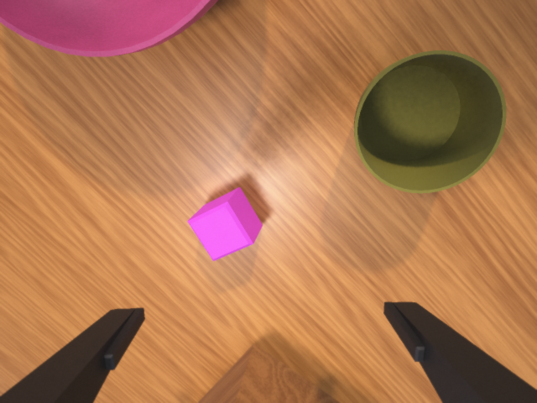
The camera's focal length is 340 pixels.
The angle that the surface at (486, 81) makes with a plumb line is 2 degrees.
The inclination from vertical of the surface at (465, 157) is 4 degrees.
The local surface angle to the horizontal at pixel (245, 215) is 90 degrees.
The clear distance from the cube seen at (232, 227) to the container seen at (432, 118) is 57 mm.
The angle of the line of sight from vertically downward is 24 degrees.
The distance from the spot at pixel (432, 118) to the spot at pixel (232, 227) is 91 mm.
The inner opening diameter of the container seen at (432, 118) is 42 mm.
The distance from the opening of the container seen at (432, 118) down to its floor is 30 mm.
